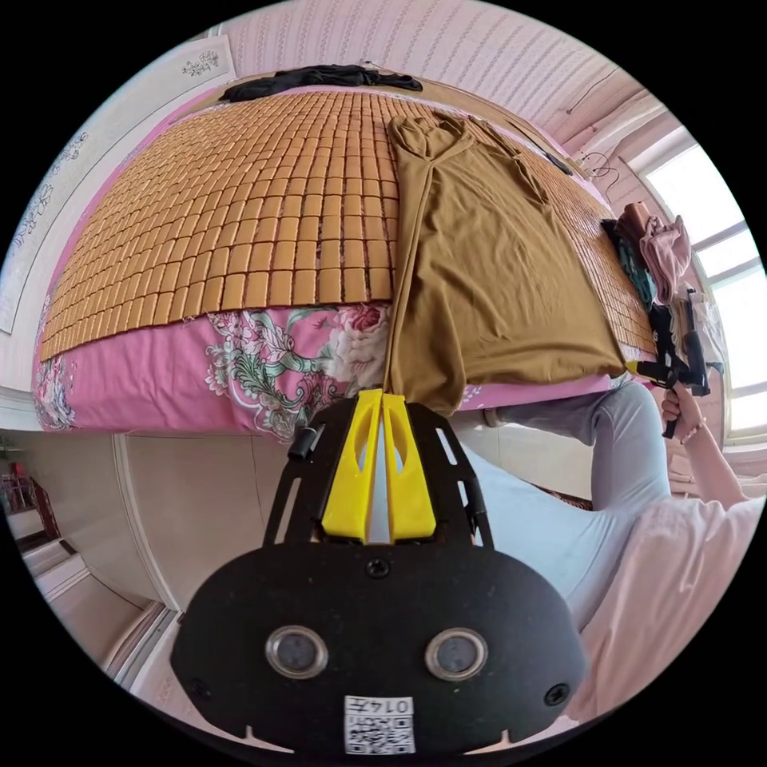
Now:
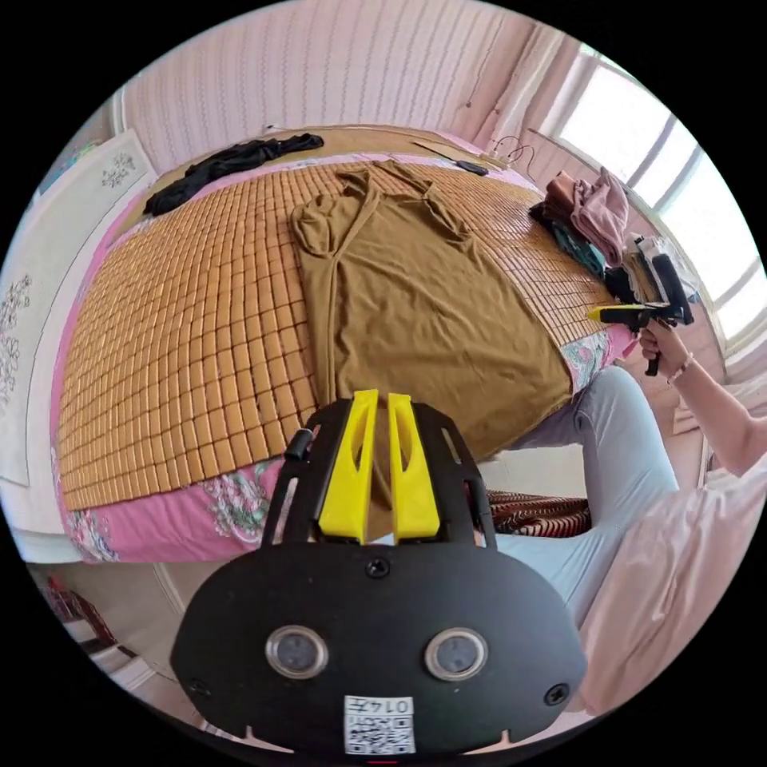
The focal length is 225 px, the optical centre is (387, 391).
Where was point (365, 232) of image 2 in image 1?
[459, 159]
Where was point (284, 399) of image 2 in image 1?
[352, 252]
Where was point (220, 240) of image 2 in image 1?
[308, 122]
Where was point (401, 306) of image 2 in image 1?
[488, 222]
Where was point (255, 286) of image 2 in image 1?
[342, 159]
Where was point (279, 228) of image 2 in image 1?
[375, 128]
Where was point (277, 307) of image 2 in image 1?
[365, 178]
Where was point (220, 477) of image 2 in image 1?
[241, 313]
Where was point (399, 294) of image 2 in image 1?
[487, 214]
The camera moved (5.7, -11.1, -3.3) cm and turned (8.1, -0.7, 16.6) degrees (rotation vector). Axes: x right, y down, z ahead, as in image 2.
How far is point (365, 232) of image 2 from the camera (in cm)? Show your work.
In image 1: (459, 159)
Lens distortion: too large to triangulate
Depth: about 34.9 cm
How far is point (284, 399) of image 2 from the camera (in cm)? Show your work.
In image 1: (352, 252)
Lens distortion: too large to triangulate
Depth: about 26.0 cm
